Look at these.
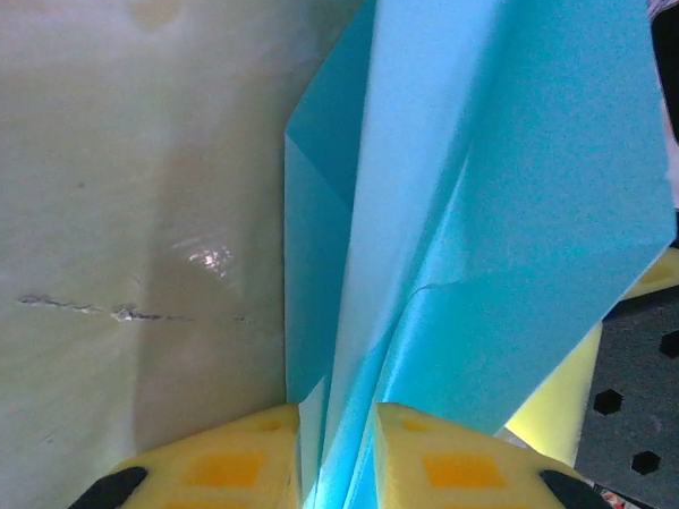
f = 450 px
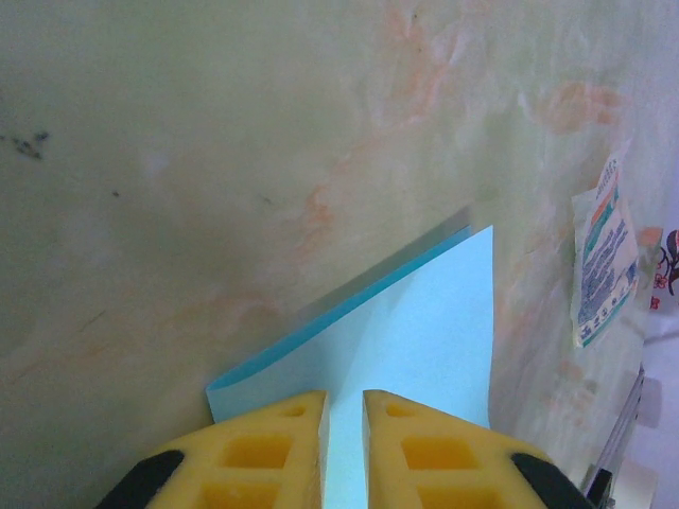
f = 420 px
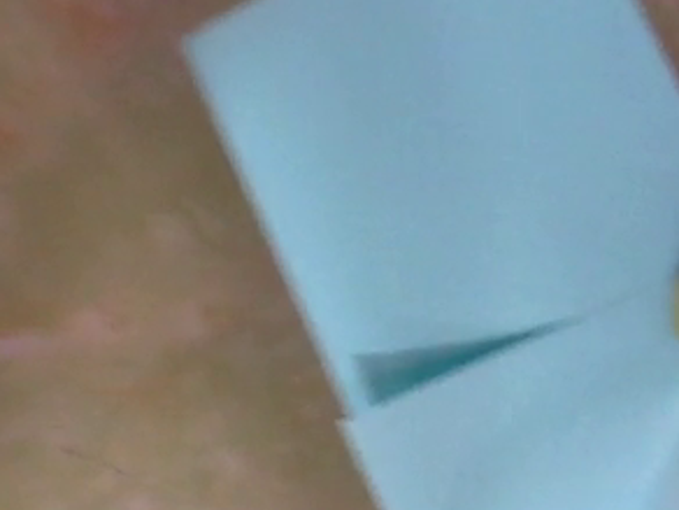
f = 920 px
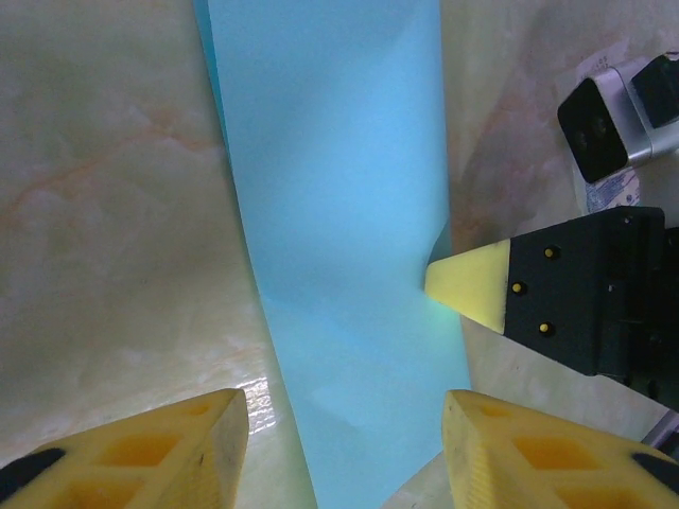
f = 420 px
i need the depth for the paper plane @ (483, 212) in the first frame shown It's 80 mm away.
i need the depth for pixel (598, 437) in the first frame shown Maybe 100 mm.
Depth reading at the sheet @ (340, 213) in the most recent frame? Roughly 157 mm from the viewpoint.
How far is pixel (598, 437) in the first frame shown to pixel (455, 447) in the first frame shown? About 51 mm, straight-line.
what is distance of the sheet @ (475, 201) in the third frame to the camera About 219 mm from the camera.
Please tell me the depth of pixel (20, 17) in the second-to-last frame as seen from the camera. Pixel (20, 17) in the second-to-last frame sits about 256 mm away.
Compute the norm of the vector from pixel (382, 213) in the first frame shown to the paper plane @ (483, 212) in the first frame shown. Roughly 20 mm in a straight line.
